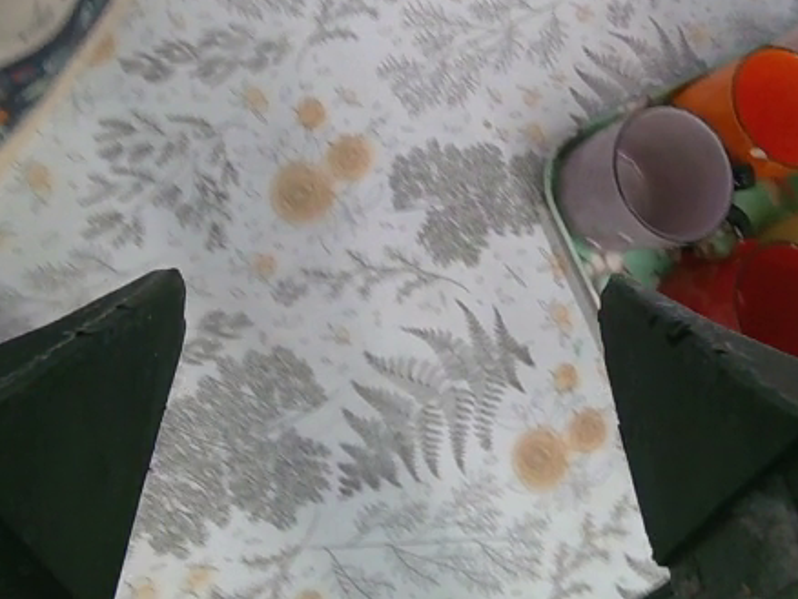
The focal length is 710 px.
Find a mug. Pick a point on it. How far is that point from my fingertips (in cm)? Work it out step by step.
Where the fingertips would meet: pixel (387, 290), depth ≈ 14.9 cm
Mug: pixel (645, 182), depth ≈ 51.8 cm
Ahead = object depth − fingertip depth = 51.8 − 14.9 = 36.9 cm
Right of the fingertips ≈ 18.4 cm
Down from the fingertips ≈ -3.0 cm
Total distance = √(ahead² + right² + down²) = √(36.9² + 18.4² + (-3.0)²) = 41.3 cm
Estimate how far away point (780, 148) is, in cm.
47.4
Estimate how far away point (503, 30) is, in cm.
52.9
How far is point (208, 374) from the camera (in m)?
0.42
